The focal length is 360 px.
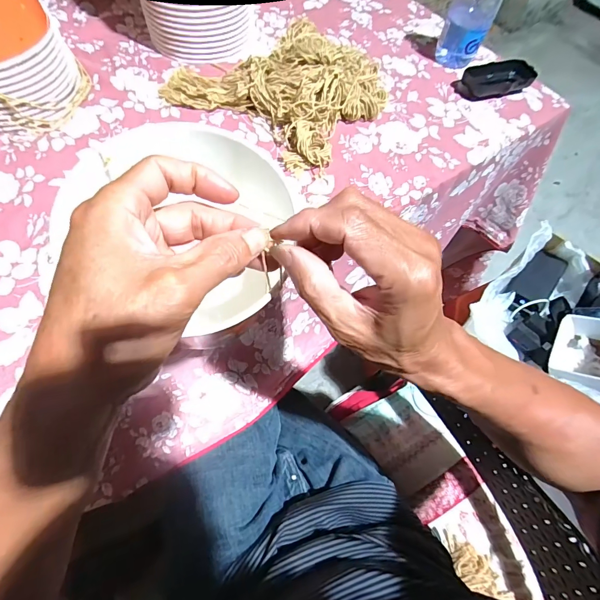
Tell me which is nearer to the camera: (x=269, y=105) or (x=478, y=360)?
(x=478, y=360)

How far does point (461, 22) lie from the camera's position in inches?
21.31

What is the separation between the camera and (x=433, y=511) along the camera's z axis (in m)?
0.53

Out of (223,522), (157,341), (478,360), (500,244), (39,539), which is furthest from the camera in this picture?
(500,244)

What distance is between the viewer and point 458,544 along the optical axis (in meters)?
0.50

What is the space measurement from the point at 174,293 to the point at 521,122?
0.60 metres

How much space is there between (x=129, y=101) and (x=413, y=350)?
518 mm

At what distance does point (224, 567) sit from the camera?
0.38 m

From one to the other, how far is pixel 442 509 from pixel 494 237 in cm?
53.7

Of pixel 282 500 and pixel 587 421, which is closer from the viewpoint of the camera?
pixel 587 421

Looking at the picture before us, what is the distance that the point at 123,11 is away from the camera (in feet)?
1.94

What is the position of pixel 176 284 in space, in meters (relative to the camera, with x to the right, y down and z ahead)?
(-0.056, -0.007, 0.161)

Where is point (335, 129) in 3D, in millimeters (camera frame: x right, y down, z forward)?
(50, -238, 496)

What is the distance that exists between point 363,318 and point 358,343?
0.055 ft

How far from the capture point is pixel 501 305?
662mm

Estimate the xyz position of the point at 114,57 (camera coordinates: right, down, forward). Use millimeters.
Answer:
(-281, -369, 541)

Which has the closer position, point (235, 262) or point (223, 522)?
point (235, 262)

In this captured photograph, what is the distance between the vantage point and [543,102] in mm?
561

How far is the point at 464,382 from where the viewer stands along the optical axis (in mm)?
243

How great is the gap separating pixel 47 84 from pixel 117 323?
1.569ft

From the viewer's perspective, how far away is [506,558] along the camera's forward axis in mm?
494

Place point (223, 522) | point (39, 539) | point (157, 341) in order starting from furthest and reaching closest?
point (223, 522) → point (39, 539) → point (157, 341)

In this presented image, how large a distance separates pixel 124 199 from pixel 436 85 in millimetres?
573
